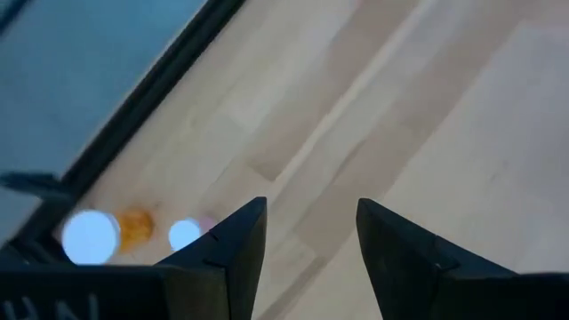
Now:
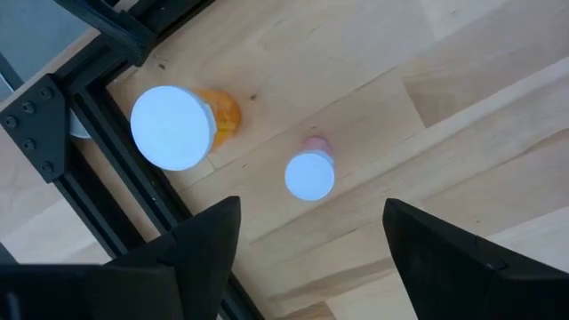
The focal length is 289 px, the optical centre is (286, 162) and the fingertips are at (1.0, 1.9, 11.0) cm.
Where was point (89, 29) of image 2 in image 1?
[35, 201]
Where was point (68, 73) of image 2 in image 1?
[20, 234]
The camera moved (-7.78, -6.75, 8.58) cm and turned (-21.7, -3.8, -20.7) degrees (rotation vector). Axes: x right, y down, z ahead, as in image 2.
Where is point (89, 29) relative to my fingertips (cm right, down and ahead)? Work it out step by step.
Same point in image 1: (35, 201)
Lens distortion: small
With the camera's turn undone = (35, 201) rotated by (21.7, 3.8, 20.7) degrees = (71, 1)
Parallax in y = 1 - 29 = -28 px
Pixels from centre = 1 - 162 = -161 px
Depth = (focal length × move down - pixels from centre × move ahead) / parallax = (289 × (-6.75) - (-161) × 8.58) / (-28) = (-1950.75 - (-1381.38)) / (-28) = -569.37 / (-28) = 20.3 cm
Right of the camera ≈ -14.1 cm
Down from the camera ≈ -9.6 cm
From the fingertips = (right, down, depth) - fingertips = (-14.1, -9.6, 20.3) - (1.0, 1.9, 11.0) = (-15.1, -11.5, 9.3) cm
Between the fingers? no
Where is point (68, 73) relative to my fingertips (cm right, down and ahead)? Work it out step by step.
Same point in image 1: (20, 234)
Lens distortion: small
With the camera's turn undone = (20, 234) rotated by (21.7, 3.8, 20.7) degrees = (55, 31)
Parallax in y = 31 - 73 = -42 px
Pixels from centre = 31 - 162 = -131 px
Depth = (focal length × move down - pixels from centre × move ahead) / parallax = (289 × (-6.75) - (-131) × 8.58) / (-42) = (-1950.75 - (-1123.98)) / (-42) = -826.77 / (-42) = 19.7 cm
Right of the camera ≈ -15.1 cm
Down from the camera ≈ -6.2 cm
From the fingertips = (right, down, depth) - fingertips = (-15.1, -6.2, 19.7) - (1.0, 1.9, 11.0) = (-16.1, -8.1, 8.7) cm
Between the fingers? no
